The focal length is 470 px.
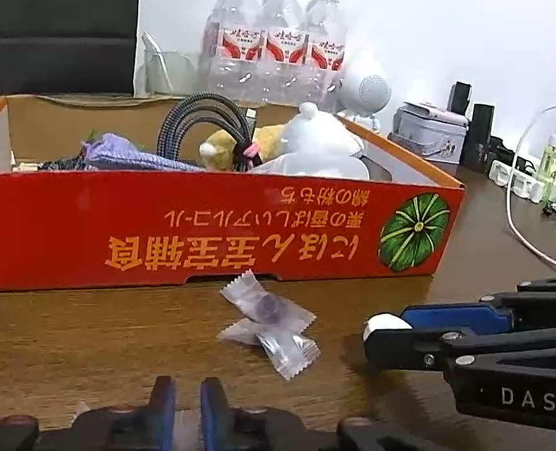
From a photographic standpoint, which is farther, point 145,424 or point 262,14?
point 262,14

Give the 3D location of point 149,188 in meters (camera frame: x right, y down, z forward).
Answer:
(-0.063, -0.019, 0.230)

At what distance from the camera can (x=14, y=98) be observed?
37.4 cm

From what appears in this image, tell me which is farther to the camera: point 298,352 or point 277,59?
point 277,59

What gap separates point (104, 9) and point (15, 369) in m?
0.398

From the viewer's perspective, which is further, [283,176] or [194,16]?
[194,16]

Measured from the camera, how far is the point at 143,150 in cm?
44.1

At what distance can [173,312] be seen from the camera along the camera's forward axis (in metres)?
0.245

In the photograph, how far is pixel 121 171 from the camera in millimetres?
221

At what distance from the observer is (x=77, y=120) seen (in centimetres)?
40.7

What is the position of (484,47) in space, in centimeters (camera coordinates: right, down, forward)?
(39.8, -33.5, 78.6)

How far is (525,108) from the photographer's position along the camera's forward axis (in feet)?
2.912

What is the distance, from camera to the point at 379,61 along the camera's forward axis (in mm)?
725

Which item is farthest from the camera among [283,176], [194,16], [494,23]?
[494,23]

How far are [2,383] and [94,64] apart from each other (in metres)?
0.386

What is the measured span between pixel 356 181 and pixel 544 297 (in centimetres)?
12.6

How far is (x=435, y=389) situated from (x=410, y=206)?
4.81 inches

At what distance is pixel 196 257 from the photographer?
0.262 meters

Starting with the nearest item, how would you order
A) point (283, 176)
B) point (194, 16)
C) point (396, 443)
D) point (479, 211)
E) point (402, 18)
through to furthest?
point (396, 443) → point (283, 176) → point (479, 211) → point (194, 16) → point (402, 18)

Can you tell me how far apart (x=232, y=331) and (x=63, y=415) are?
0.098 metres

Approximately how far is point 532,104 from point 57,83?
904mm

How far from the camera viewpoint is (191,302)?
0.257 meters

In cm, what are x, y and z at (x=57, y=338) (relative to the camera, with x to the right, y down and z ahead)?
(-10.5, 5.4, 20.6)
